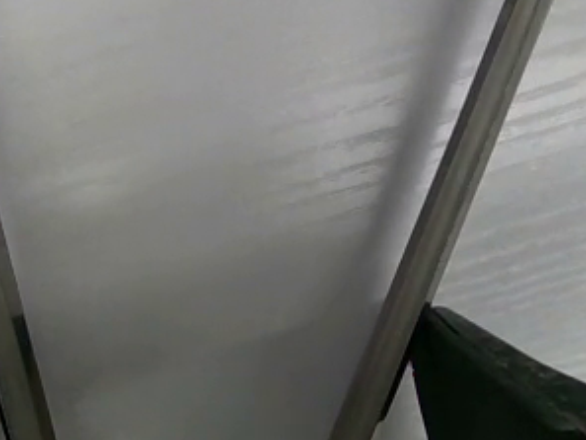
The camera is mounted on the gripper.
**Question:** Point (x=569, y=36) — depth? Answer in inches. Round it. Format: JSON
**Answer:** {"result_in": 6}

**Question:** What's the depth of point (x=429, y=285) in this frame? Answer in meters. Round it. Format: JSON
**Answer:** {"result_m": 0.16}

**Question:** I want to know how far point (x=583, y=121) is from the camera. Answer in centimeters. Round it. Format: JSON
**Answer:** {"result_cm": 16}

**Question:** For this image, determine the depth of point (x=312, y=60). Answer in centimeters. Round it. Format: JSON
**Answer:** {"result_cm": 15}

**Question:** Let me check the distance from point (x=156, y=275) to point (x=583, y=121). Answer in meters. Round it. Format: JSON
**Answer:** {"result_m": 0.09}

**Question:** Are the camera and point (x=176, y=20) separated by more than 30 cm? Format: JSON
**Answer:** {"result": false}

